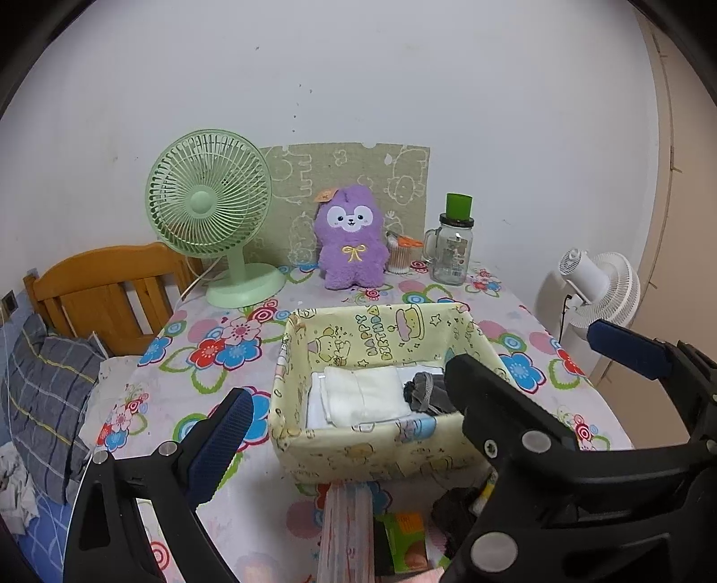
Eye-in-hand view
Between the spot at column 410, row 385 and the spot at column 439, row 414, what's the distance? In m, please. Approximately 0.044 metres.
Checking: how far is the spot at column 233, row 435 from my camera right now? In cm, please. Approximately 8.8 centimetres.
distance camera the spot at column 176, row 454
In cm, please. Approximately 6.2 centimetres.
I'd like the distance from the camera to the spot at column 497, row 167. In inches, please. Approximately 22.1 inches.
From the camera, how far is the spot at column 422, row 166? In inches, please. Approximately 21.9 inches.
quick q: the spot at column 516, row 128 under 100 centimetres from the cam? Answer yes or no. Yes.
